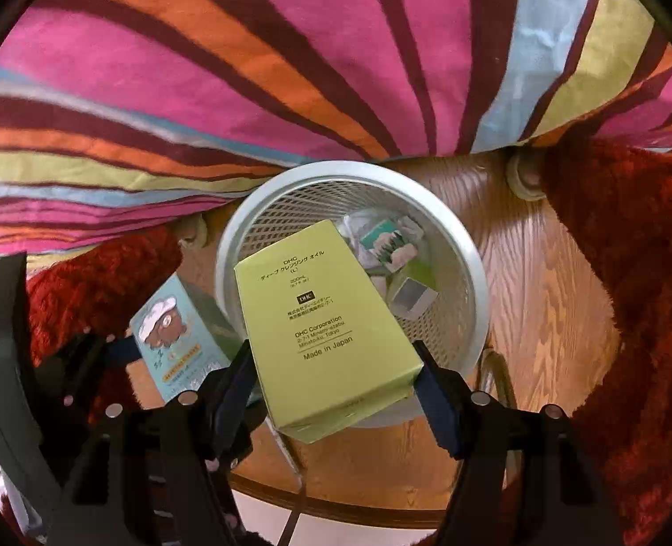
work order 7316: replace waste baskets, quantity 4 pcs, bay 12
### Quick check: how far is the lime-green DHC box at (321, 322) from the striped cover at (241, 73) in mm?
That's roughly 96mm.

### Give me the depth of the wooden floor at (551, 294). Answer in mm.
The camera is 351mm from the wooden floor at (551, 294).

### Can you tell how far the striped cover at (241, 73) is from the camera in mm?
Looks like 73mm.

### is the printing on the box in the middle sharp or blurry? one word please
sharp

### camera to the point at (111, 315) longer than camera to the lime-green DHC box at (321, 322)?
Yes

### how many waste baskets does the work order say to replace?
it says to replace 4 pcs.

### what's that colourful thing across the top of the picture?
it's a striped fabric in pink, orange, maroon, yellow and light blue.

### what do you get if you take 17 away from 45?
45 minus 17 is 28.

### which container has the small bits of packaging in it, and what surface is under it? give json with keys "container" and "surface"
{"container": "round mesh basket", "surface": "brown wood"}

